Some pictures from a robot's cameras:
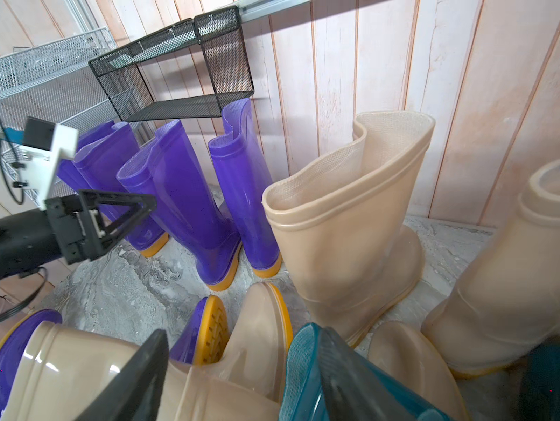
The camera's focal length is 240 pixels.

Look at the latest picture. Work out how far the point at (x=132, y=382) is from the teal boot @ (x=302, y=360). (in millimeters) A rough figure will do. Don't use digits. One hundred thirty-five millimetres
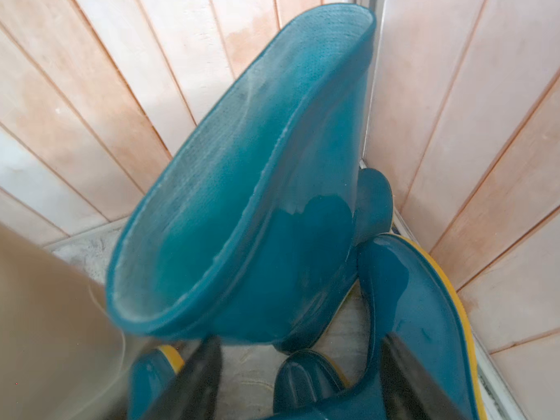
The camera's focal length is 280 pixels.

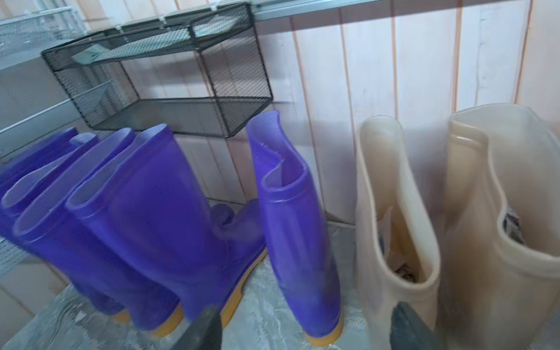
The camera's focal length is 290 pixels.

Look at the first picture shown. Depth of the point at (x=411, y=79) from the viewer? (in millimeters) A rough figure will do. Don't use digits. Four hundred three millimetres
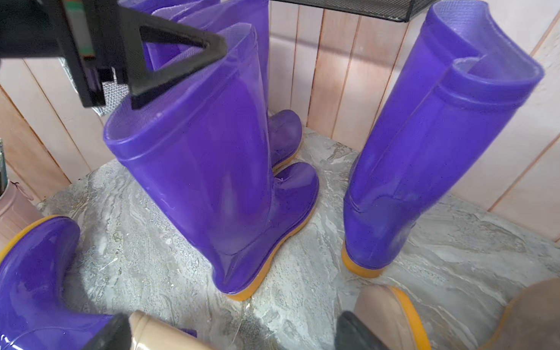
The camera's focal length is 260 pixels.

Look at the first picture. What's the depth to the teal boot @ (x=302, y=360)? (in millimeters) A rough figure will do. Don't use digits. One hundred seventy-three millimetres
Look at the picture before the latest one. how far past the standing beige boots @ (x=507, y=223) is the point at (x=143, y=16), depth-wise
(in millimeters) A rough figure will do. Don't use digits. Three hundred eighty-eight millimetres
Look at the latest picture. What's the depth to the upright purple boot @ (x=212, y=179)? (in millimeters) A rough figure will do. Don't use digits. Two hundred four millimetres
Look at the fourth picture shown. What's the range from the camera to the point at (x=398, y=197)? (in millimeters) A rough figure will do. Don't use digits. Two hundred fifty-nine millimetres
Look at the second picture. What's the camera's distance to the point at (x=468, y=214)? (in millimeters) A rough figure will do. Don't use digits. Two hundred seventy-three millimetres
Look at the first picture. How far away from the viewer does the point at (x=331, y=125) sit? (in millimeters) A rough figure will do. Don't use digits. Four hundred ninety-six millimetres
